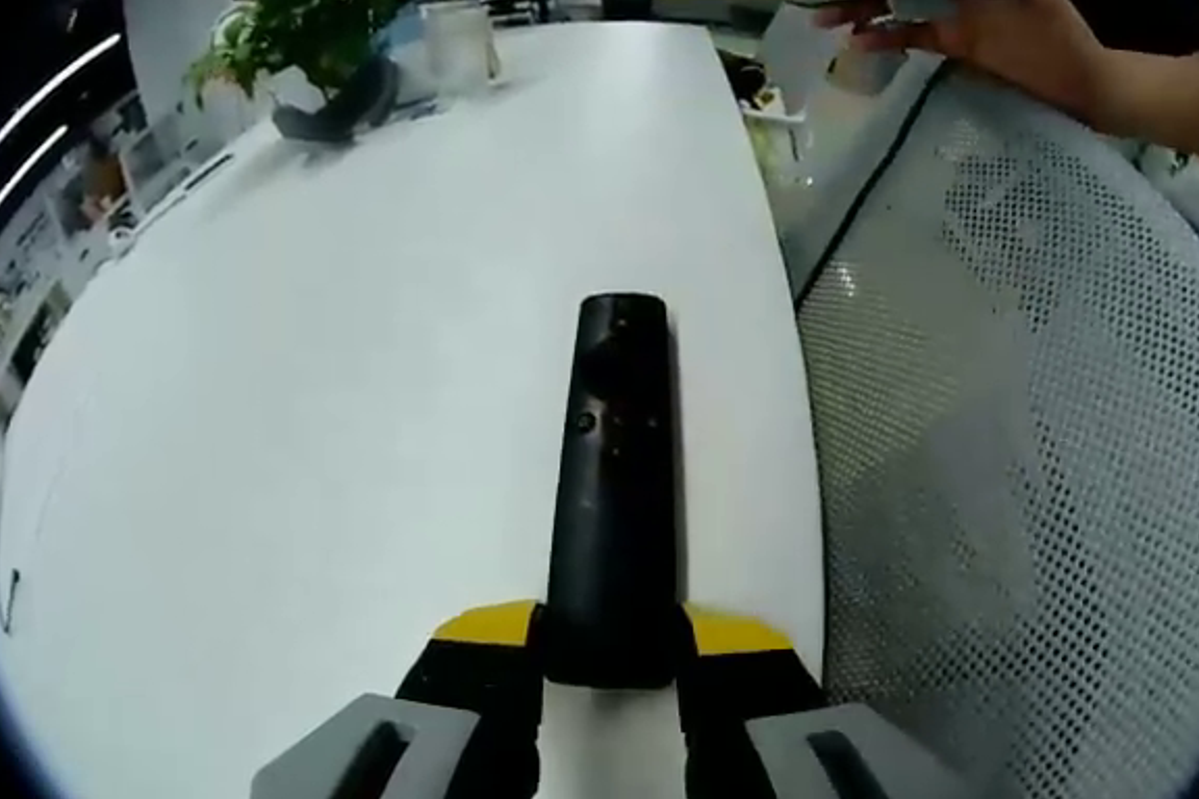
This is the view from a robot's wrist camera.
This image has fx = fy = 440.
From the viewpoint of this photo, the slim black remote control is 12.7cm away.
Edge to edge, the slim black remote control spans 3.7cm.
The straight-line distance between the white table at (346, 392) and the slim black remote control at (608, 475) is 13.4cm.
